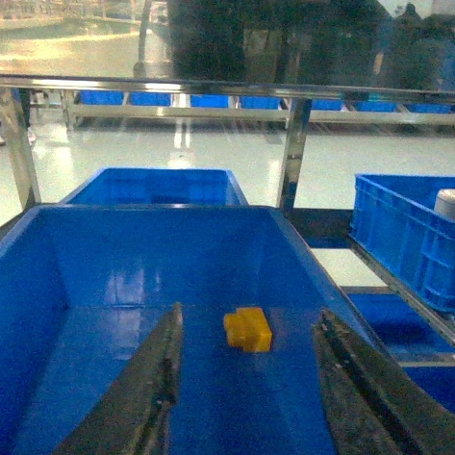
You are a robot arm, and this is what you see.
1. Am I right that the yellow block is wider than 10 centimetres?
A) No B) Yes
A)
